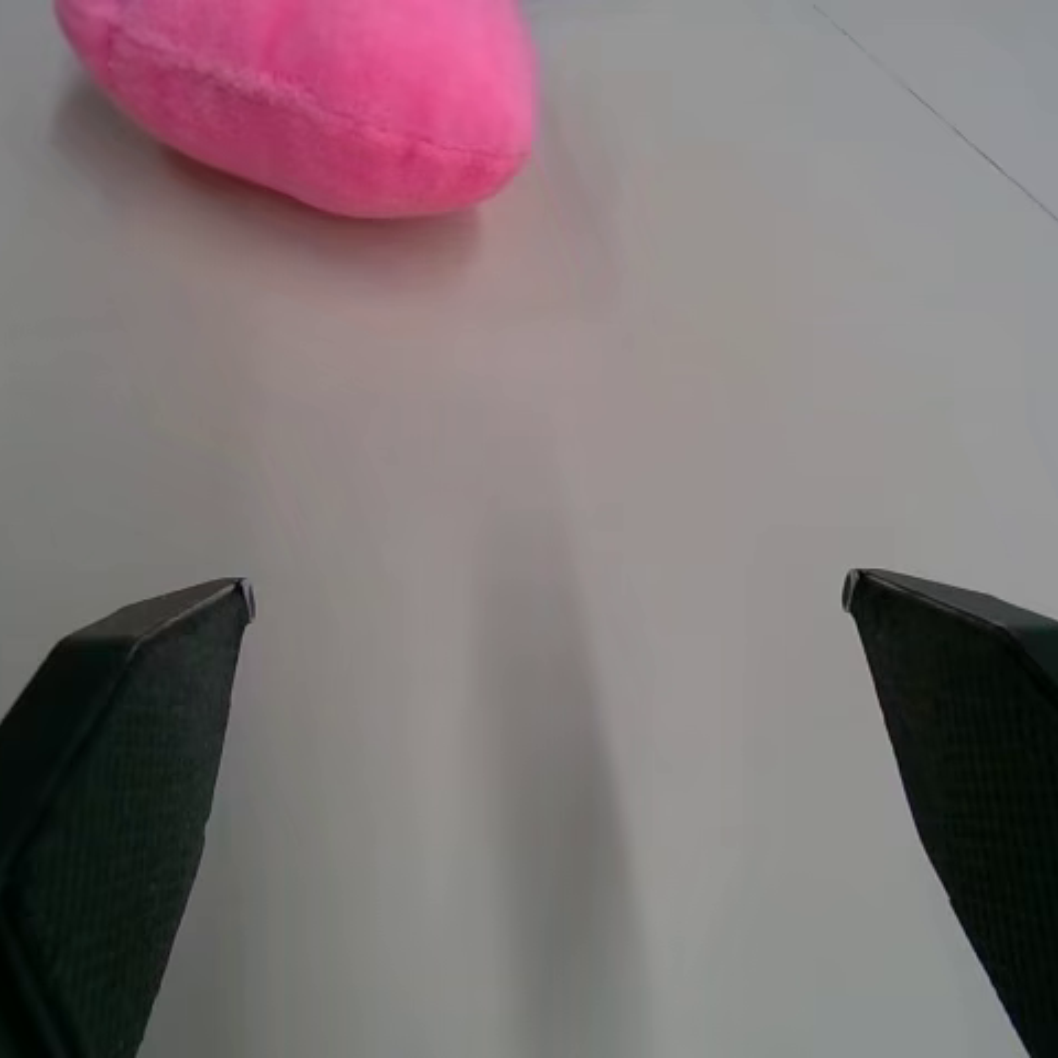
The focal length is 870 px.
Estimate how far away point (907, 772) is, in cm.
8.8
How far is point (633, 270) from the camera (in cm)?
21.6
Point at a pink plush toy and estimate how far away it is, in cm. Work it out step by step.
Pixel: (366, 109)
Opposite edges: (122, 108), (534, 108)
Size in pixels = 534 - 122 = 412 px
Real size ≈ 8.3 cm
Distance from the camera = focal length × real size / size in pixels = 870 × 8.3 / 412 = 17.5 cm
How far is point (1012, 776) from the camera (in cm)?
7.0
